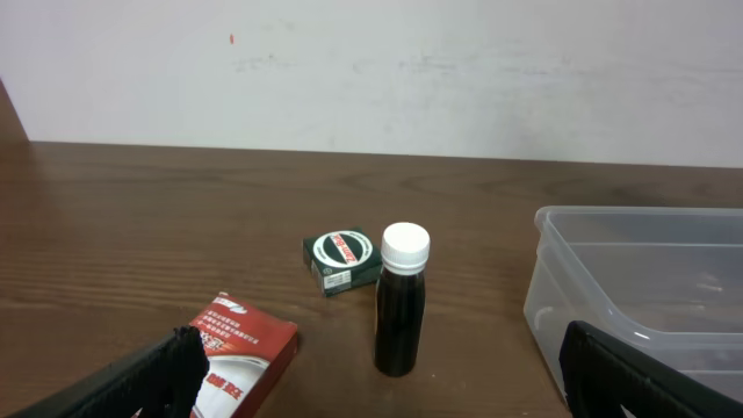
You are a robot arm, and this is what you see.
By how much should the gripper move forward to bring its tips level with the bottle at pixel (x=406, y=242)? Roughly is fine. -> Still 13 centimetres.
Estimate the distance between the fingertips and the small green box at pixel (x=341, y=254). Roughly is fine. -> Something like 26 centimetres.
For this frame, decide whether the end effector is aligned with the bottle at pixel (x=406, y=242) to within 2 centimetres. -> no
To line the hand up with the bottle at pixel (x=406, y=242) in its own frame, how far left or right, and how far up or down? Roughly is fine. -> Move the gripper 2 centimetres to the right and 5 centimetres down.
